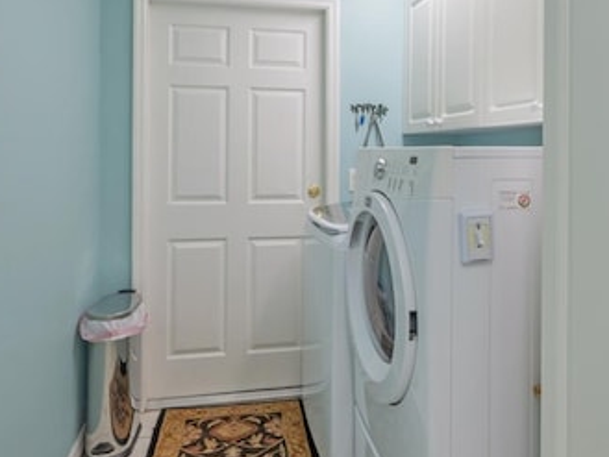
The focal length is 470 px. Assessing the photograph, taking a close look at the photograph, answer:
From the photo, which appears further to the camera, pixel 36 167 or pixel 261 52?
pixel 261 52

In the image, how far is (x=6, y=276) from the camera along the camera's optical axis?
1420mm

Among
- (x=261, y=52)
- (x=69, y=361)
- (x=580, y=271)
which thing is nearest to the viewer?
(x=580, y=271)

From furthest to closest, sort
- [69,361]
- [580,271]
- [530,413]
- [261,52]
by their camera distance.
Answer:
[261,52] > [69,361] > [530,413] > [580,271]

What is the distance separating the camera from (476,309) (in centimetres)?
112

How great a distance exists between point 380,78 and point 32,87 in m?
1.71

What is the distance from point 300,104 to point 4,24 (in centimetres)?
150

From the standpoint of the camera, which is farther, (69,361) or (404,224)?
(69,361)

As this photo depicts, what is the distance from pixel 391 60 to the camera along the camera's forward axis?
2561 mm

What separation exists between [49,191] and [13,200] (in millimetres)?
285

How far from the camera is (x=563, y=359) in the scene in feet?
2.92

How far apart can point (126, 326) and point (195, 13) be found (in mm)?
1609

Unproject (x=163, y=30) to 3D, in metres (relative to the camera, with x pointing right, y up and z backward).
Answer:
(-0.74, 1.06, -2.44)

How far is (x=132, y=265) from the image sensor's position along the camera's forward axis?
2.50 meters

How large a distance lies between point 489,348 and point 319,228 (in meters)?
0.90

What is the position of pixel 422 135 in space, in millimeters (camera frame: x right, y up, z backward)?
(676, 533, -2584)

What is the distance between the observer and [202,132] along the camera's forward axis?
2.53 meters

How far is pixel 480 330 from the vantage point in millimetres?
1133

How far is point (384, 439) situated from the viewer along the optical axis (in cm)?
143

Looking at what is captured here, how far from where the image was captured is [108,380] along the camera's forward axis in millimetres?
2125

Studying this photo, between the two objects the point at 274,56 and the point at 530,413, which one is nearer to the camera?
the point at 530,413

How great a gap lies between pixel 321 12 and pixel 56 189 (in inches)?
64.2

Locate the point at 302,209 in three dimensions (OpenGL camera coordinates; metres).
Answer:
(0.00, 0.12, -2.64)
